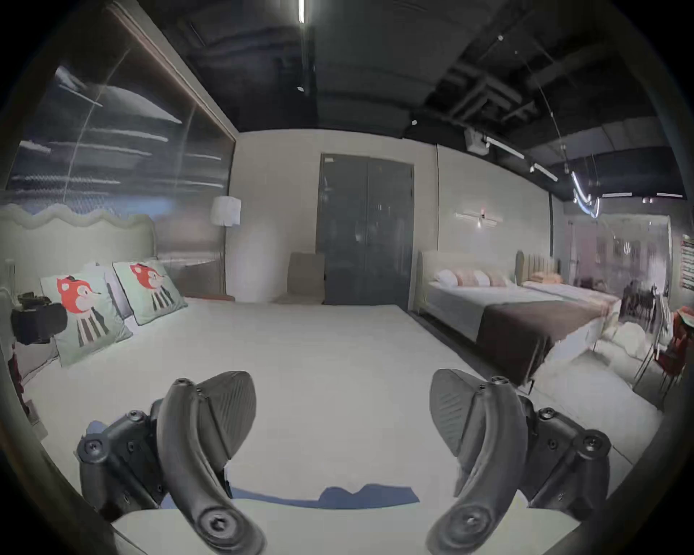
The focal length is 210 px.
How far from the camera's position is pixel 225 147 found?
7.352 ft

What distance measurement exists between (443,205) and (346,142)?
1.813 metres

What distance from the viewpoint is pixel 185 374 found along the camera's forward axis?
45.5 centimetres

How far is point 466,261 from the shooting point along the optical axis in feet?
9.570

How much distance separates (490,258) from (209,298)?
4271 millimetres

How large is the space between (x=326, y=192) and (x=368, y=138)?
1.120m

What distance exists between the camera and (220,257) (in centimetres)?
253.4

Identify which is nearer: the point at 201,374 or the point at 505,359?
the point at 201,374

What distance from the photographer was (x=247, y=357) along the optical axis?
0.631 m

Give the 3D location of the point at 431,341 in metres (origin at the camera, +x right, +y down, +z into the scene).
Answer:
(0.378, 0.282, 0.840)

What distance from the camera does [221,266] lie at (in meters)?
2.582

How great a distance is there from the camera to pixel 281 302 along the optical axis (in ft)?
5.713

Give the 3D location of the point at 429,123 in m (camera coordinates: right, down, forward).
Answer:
(1.457, -2.748, 2.756)

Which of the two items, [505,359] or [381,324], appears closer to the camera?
[381,324]

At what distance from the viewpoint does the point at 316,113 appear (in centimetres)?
224.0

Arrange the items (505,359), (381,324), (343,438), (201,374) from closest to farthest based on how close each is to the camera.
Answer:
(343,438), (201,374), (381,324), (505,359)

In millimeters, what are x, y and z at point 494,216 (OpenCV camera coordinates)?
(2724, -1146, 3050)

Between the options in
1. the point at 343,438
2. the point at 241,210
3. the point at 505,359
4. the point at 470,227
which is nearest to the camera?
the point at 343,438

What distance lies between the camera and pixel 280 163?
263.2 centimetres

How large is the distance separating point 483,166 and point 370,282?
10.130ft

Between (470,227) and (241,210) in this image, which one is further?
(470,227)

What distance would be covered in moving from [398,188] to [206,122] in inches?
111.19

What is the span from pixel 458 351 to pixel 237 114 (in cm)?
458.6
